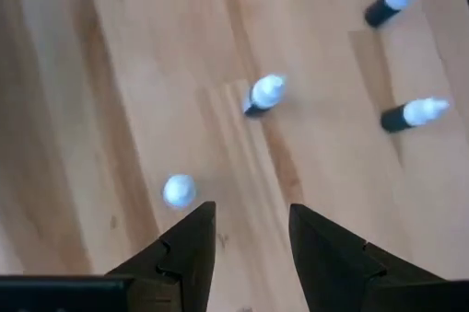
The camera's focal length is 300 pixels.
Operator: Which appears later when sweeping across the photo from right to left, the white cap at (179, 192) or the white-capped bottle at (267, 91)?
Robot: the white cap
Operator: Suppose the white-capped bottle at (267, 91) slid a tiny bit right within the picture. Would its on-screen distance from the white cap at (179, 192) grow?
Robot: yes
